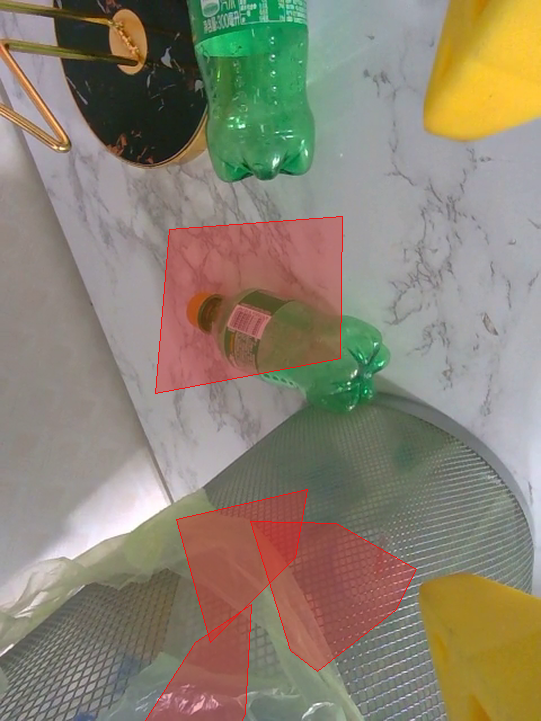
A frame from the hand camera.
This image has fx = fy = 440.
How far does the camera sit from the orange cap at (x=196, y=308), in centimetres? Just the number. 34
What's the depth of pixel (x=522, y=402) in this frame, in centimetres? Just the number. 27
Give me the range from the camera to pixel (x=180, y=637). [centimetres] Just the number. 15
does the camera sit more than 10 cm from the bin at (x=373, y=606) Yes.
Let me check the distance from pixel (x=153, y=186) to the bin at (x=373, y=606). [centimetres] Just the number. 33
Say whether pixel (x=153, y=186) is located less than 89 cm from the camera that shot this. Yes.
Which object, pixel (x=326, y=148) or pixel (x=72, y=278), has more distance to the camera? pixel (x=72, y=278)
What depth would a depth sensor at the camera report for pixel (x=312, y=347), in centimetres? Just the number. 28
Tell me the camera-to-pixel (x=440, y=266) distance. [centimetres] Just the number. 26
